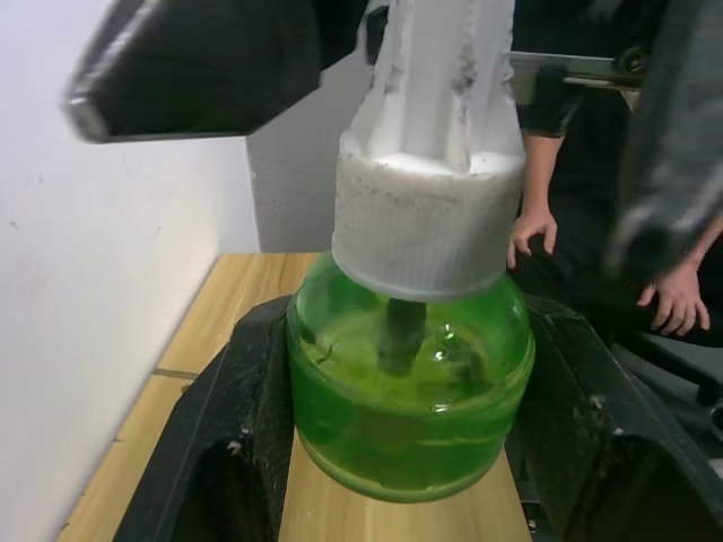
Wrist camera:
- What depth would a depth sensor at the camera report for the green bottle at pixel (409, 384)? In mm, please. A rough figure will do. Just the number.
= 64
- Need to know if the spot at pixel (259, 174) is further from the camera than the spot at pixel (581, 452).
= Yes
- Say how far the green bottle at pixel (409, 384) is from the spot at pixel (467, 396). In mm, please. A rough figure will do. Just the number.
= 9
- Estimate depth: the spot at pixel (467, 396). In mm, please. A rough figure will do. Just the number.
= 65
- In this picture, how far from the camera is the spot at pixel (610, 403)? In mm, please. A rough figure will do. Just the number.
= 59
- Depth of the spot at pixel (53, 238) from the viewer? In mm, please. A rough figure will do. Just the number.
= 277
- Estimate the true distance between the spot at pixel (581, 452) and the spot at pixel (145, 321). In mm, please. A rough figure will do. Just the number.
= 392
